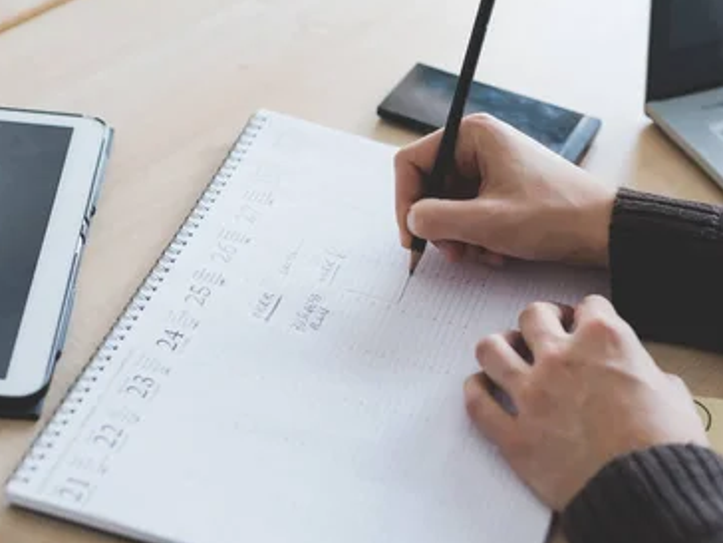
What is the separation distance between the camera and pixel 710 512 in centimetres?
67

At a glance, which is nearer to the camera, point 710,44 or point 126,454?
point 126,454

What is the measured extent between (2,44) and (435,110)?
0.38m

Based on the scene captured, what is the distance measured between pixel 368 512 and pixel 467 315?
0.18 m

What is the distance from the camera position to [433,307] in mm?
866

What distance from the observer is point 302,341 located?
83 centimetres

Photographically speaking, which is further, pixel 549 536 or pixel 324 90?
pixel 324 90

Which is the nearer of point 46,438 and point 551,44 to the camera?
point 46,438

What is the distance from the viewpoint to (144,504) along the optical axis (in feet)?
2.39

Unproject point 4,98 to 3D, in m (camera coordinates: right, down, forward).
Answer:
(-0.29, -0.14, 1.05)

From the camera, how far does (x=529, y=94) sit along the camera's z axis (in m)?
1.08

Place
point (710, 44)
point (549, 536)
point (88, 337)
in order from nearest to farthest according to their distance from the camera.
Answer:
point (549, 536) < point (88, 337) < point (710, 44)

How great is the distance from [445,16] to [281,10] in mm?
148

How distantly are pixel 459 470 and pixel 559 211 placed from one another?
0.22m

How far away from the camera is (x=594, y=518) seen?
70 cm

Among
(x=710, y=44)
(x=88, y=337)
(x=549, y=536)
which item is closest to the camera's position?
(x=549, y=536)

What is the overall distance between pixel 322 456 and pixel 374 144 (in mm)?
323

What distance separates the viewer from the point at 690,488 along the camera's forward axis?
0.69 m

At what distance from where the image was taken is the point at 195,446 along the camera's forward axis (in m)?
0.76

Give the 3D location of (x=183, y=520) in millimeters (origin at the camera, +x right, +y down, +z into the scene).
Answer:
(-101, 141, 722)

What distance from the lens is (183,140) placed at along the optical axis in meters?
1.02

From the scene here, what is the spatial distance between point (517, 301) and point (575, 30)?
375mm

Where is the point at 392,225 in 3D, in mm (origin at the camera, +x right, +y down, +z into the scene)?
(23, -33, 930)
